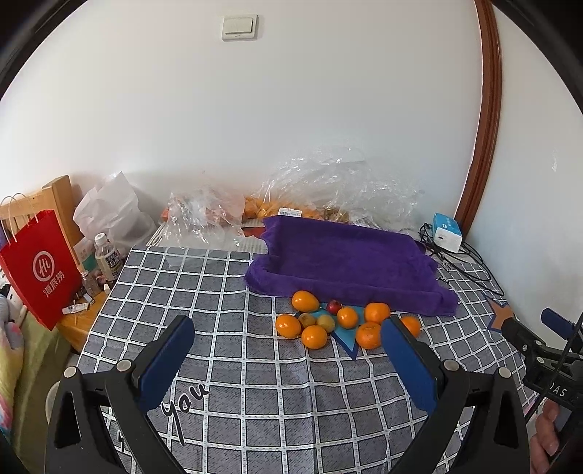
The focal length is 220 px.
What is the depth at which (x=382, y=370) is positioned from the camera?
0.253 m

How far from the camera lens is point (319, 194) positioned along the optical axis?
1.854 ft

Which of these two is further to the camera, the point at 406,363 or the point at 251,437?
the point at 251,437

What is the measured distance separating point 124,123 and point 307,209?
2.012 ft

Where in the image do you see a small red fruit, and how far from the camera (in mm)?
[333,306], 326 mm

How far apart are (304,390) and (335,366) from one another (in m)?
0.052

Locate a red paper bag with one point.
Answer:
(39,265)

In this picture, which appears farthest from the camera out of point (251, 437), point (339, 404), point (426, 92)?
point (426, 92)

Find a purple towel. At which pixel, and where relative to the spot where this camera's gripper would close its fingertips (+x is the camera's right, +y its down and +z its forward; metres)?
(349, 259), offset (0.126, -0.022, 0.318)

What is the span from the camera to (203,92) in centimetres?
44.2

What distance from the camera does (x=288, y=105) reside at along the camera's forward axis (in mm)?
480

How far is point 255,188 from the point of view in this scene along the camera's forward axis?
595 millimetres

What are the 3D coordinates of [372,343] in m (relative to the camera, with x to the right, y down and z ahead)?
(0.116, 0.124, 0.274)

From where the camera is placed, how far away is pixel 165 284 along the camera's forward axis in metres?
0.340

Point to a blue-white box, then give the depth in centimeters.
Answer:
(446, 233), 51.8 centimeters

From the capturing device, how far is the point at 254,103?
0.472 meters

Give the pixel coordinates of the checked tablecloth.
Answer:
(254, 382)

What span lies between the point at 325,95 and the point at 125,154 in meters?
0.603

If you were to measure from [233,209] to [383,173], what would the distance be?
428mm

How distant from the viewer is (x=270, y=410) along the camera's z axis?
203mm

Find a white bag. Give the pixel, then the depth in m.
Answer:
(112, 211), 0.438 m

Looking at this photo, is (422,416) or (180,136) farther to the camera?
(180,136)

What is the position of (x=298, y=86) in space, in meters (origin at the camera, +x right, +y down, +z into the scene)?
(0.025, -0.418, 0.452)
